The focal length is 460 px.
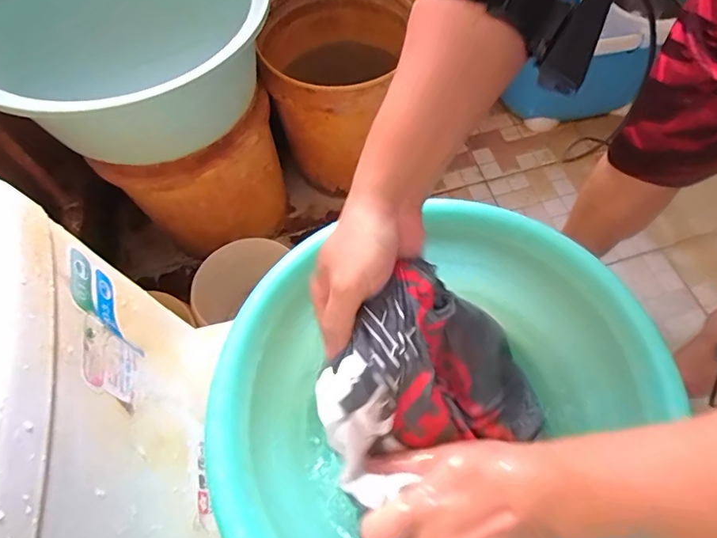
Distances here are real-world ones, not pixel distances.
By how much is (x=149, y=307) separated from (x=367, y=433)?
243 millimetres

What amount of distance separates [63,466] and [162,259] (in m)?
0.960

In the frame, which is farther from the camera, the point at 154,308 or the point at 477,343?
the point at 154,308

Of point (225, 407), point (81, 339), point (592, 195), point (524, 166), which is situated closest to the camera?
point (81, 339)

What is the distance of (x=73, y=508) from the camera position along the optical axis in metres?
0.274

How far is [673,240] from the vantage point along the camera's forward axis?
101.1 cm

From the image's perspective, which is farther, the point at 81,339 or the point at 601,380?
the point at 601,380

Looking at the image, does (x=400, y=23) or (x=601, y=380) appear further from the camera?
(x=400, y=23)

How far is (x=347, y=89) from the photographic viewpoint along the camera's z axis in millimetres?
816

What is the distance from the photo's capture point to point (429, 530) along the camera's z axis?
311 millimetres

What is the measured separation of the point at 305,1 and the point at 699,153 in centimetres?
79.9

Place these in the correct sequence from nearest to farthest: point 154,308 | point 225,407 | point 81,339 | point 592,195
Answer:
point 81,339 < point 225,407 < point 154,308 < point 592,195

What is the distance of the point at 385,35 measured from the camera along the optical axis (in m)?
1.047

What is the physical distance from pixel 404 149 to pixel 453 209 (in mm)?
135

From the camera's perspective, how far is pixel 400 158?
0.326 m

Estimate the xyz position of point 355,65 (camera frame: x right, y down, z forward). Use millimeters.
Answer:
(-5, -483, 1075)

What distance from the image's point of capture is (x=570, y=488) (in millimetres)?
297

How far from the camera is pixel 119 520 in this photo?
0.317 m

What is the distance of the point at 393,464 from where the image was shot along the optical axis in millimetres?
351

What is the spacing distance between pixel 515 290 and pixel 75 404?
14.34 inches

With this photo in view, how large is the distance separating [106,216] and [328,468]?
810 millimetres

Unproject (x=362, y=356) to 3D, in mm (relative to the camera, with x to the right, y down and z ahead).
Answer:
(3, 60, 328)

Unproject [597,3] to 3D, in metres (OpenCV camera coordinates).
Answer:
(0.164, -0.181, 0.297)
